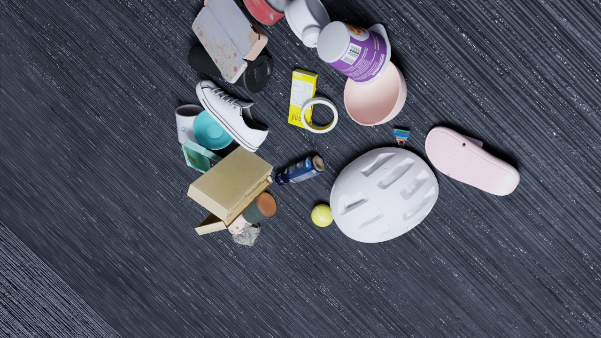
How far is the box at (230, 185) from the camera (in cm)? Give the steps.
Edge pixels: (195, 231), (267, 162)
Physical size ~ 28.5 cm
Apparent size = sqrt((267 - 195)**2 + (231 - 162)**2) = 100 px
Focal length ~ 430 px
Distance = focal length * physical size / apparent size = 430 * 28.5 / 100 = 122.5 cm
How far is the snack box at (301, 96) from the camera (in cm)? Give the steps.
Edge pixels: (305, 70), (298, 126)
Physical size ~ 14.6 cm
Apparent size = sqrt((305 - 298)**2 + (126 - 70)**2) = 56 px
Distance = focal length * physical size / apparent size = 430 * 14.6 / 56 = 112.1 cm
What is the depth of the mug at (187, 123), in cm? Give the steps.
Edge pixels: (184, 104), (183, 143)
Physical size ~ 11.8 cm
Apparent size = sqrt((184 - 183)**2 + (143 - 104)**2) = 39 px
Distance = focal length * physical size / apparent size = 430 * 11.8 / 39 = 130.1 cm
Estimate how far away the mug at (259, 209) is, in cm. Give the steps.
Edge pixels: (272, 196), (248, 222)
Physical size ~ 11.2 cm
Apparent size = sqrt((272 - 248)**2 + (222 - 196)**2) = 35 px
Distance = focal length * physical size / apparent size = 430 * 11.2 / 35 = 137.6 cm
